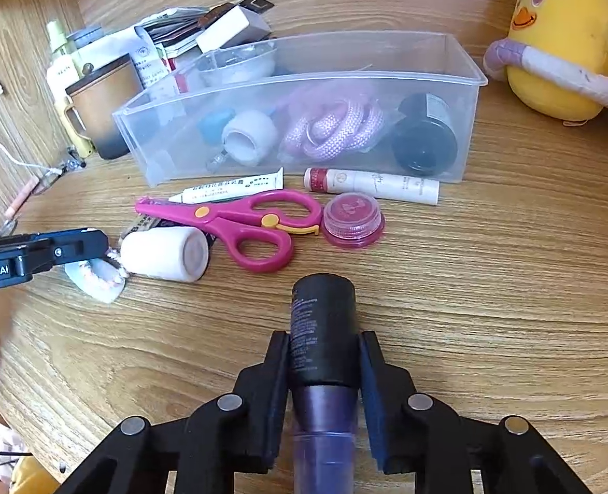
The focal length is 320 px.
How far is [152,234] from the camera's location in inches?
6.47

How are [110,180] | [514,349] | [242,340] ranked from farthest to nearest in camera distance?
[110,180], [242,340], [514,349]

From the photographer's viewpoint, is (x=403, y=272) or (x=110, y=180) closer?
(x=403, y=272)

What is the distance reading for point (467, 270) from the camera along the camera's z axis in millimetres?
143

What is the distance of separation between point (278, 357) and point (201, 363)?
0.057 metres

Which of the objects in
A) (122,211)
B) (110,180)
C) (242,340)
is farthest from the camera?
(110,180)

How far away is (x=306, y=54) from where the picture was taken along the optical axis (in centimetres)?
28.3

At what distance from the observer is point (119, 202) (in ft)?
0.844

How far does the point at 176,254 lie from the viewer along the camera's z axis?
15.3 centimetres

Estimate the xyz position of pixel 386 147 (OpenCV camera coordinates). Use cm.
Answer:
(5.0, -6.1, 18.4)

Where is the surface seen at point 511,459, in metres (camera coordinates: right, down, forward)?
(0.045, 0.047, 0.048)

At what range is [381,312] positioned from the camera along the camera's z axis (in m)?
0.137

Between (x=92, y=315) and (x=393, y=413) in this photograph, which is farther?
(x=92, y=315)

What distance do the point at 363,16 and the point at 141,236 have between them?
0.366m

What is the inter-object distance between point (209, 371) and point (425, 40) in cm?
31.3

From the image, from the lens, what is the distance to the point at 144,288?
176 millimetres

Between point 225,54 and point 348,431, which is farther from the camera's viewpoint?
point 225,54

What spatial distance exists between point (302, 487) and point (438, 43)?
0.334 metres

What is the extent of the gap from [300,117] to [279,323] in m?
0.120

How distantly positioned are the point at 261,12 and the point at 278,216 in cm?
34.5

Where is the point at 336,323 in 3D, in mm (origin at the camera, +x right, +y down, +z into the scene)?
(11, 26, 109)

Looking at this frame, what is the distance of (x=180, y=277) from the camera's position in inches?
6.21

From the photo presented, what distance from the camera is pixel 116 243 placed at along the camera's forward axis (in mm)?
214
